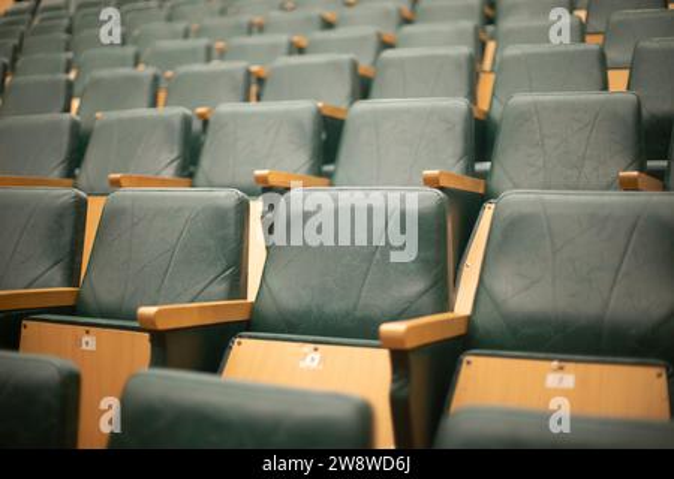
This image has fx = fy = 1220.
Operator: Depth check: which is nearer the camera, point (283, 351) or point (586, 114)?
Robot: point (283, 351)
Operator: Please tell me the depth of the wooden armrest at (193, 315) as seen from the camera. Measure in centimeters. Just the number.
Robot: 292
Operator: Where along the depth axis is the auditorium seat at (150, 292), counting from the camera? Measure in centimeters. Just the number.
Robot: 324
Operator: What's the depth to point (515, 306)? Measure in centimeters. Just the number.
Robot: 287
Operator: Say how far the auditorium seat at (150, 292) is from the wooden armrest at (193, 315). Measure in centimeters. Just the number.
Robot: 36
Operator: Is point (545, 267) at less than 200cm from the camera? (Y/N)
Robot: N
